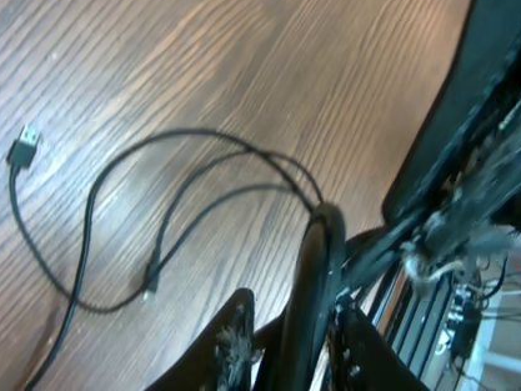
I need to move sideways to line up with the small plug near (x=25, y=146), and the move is 211mm left.
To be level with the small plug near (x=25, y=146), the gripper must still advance 217mm.
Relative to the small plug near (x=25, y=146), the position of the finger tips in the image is lower.
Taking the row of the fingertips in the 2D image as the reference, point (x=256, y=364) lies below it.
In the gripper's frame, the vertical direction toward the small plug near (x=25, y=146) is down.
